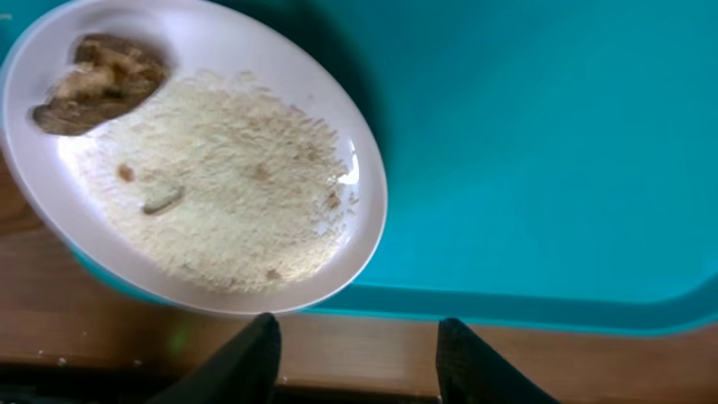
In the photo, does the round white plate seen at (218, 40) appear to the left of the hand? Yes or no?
Yes.
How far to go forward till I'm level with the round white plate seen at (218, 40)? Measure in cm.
~9.9 cm.
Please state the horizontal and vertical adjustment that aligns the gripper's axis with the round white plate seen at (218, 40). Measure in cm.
Left 6.1 cm; up 6.7 cm.
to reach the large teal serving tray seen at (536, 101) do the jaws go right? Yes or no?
Yes.
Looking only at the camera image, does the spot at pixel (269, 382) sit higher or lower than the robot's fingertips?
Lower.
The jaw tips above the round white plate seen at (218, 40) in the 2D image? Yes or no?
No.
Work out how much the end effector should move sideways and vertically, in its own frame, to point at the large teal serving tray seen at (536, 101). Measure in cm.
Right 8.2 cm; up 4.1 cm.
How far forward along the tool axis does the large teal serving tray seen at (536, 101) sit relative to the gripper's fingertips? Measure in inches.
~4.0 in.
